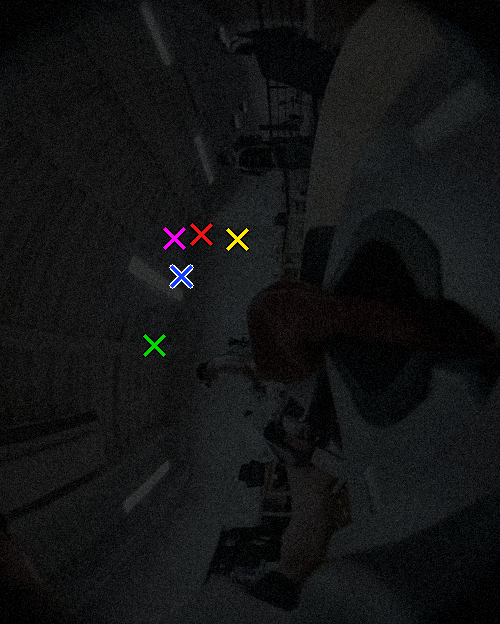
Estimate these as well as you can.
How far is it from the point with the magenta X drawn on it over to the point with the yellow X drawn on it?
Approximately 151 cm
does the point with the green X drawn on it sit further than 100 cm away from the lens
Yes
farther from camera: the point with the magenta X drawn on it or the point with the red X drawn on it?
The point with the red X drawn on it
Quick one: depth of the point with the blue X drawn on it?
Approximately 352 cm
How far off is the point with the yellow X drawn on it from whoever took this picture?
Approximately 376 cm
